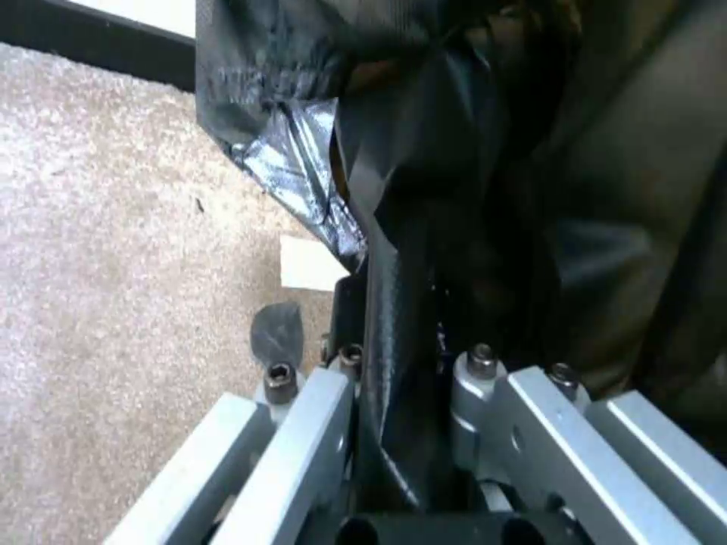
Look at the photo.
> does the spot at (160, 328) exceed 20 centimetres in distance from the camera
Yep.
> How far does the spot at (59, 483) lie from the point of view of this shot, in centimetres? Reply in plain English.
From the lens, the spot at (59, 483) is about 25.9 centimetres away.
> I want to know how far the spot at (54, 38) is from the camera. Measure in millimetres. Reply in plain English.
The spot at (54, 38) lies at roughly 409 millimetres from the camera.
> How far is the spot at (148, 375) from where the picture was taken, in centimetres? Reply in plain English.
The camera sees the spot at (148, 375) at a depth of 30.5 centimetres.
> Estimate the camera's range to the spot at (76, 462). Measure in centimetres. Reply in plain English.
From where the picture was taken, the spot at (76, 462) is about 26.6 centimetres away.
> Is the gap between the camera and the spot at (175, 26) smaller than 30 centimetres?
Nope.
